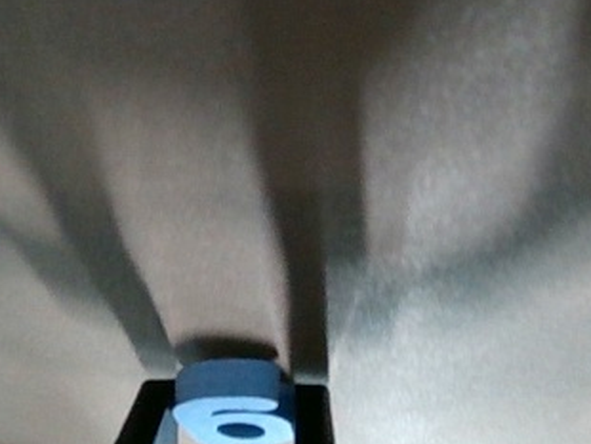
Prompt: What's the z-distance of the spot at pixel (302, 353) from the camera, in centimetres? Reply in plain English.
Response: The estimated depth of the spot at pixel (302, 353) from the camera is 15.0 centimetres.

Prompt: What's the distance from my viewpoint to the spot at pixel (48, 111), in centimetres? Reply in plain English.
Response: The z-distance from the camera to the spot at pixel (48, 111) is 9.5 centimetres.

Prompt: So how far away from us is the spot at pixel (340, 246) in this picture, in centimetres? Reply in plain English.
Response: The camera is separated from the spot at pixel (340, 246) by 11.6 centimetres.

